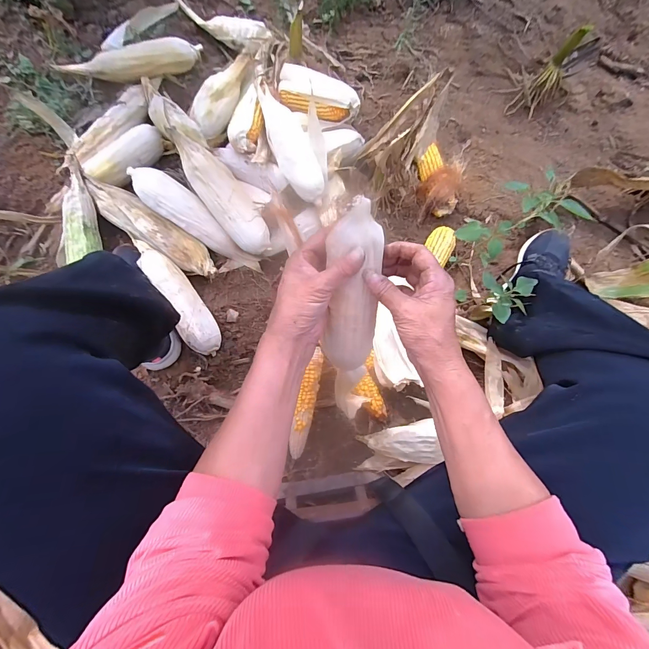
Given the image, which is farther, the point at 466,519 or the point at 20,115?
the point at 20,115

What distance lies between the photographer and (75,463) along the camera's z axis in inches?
10.83

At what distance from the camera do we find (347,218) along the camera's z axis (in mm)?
312

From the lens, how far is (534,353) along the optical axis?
1.654 feet

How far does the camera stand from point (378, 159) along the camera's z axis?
658mm

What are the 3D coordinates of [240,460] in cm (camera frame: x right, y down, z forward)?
(-7.3, 11.9, 29.3)

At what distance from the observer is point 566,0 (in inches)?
34.55

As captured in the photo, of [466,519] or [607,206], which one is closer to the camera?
[466,519]

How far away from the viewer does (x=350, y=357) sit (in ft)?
1.35

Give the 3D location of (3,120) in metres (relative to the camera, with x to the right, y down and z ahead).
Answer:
(-0.688, -0.439, 0.717)

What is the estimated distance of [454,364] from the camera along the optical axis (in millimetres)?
310

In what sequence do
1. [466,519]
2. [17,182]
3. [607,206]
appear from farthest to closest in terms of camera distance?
1. [607,206]
2. [17,182]
3. [466,519]

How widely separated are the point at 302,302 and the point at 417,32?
3.233 ft

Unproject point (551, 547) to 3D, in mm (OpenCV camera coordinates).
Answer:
(179, 176, 264)

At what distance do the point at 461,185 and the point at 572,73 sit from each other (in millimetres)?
433

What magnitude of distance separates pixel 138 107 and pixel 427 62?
0.71 meters

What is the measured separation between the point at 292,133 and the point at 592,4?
3.031 ft

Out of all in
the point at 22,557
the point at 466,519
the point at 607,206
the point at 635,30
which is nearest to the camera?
the point at 22,557

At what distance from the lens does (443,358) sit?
0.31 m

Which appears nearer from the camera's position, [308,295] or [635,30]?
[308,295]

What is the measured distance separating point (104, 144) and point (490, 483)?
874 millimetres

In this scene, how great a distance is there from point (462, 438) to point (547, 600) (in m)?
0.12

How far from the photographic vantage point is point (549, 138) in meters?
0.83
